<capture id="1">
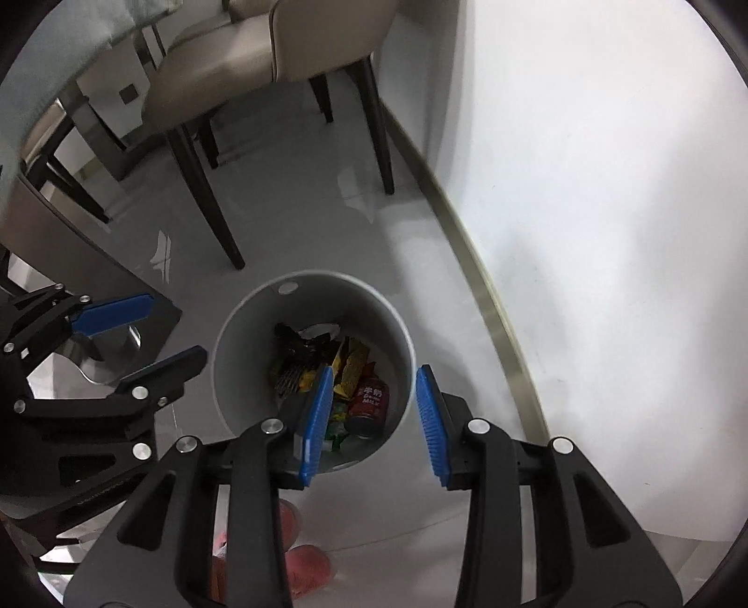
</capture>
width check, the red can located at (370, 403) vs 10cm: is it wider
Nope

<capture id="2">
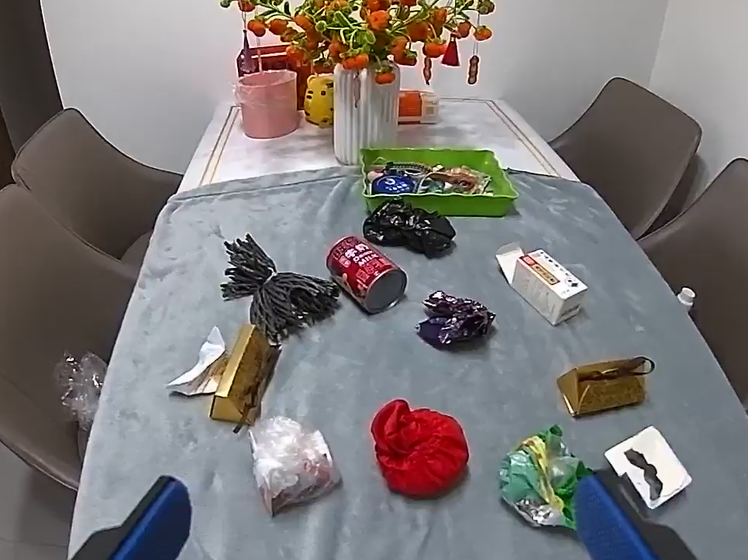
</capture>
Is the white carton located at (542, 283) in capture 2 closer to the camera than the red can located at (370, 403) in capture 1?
Nope

